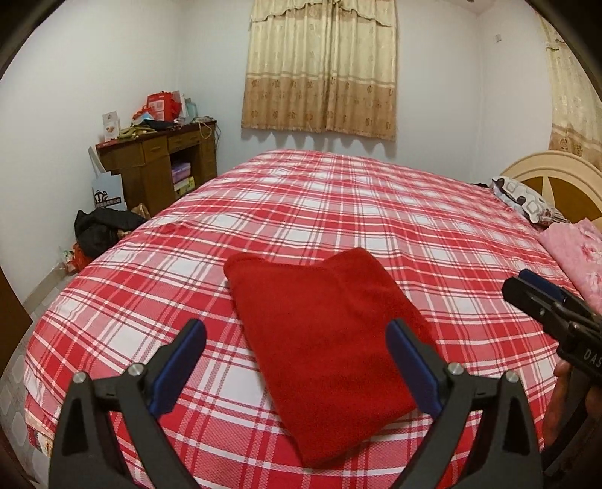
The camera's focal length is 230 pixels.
Range to the point at (309,82)? Roughly is fine.

about 167 cm

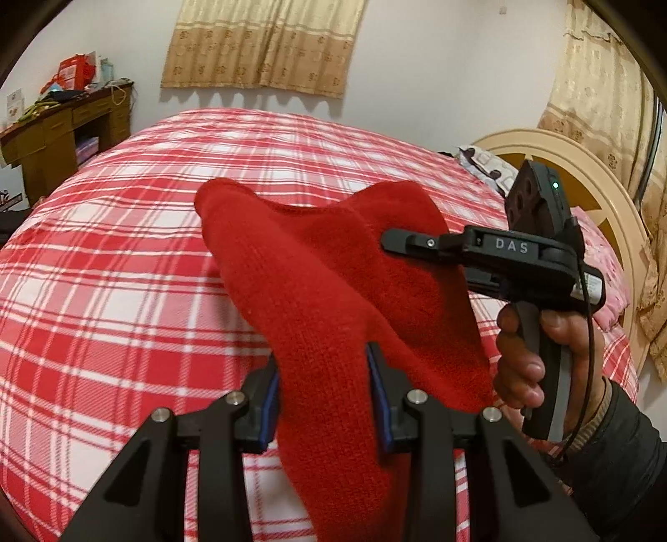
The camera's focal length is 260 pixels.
Range to the point at (292,95)? Roughly is fine.

about 161 cm

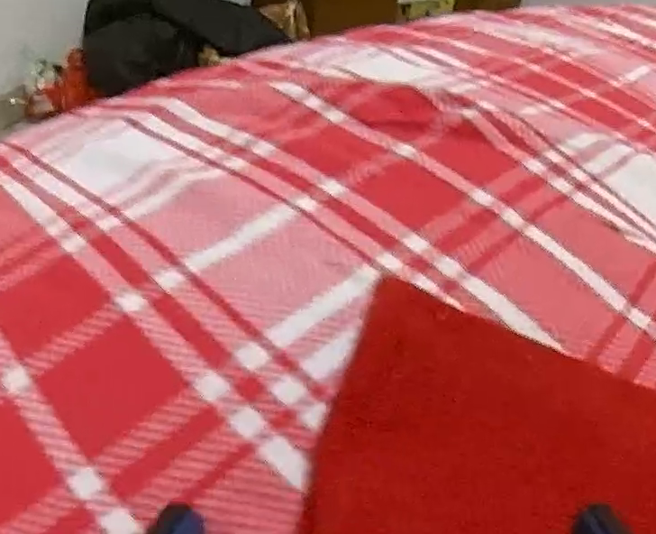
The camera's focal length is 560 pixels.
Range to the point at (306,138)? Roughly is fine.

about 22 cm

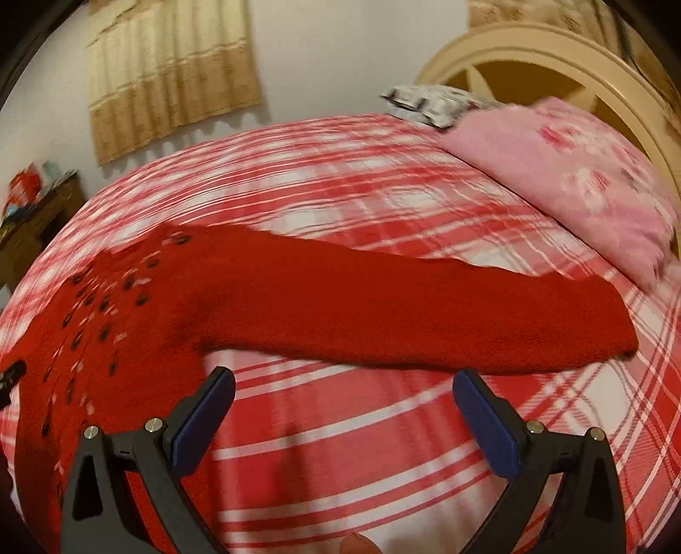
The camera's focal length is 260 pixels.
Range to the point at (533,169)? Roughly is fine.

about 32 cm

